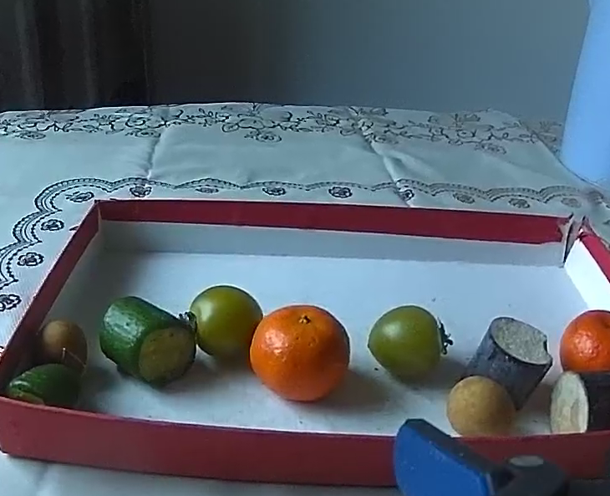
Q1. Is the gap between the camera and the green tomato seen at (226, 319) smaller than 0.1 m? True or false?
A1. false

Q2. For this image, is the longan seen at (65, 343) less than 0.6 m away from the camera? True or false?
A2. true

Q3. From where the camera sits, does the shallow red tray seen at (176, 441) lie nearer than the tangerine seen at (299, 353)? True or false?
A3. true

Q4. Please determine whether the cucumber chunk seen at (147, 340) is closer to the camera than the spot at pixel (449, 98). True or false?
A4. true

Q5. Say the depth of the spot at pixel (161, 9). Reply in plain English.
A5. It's about 1.311 m away.

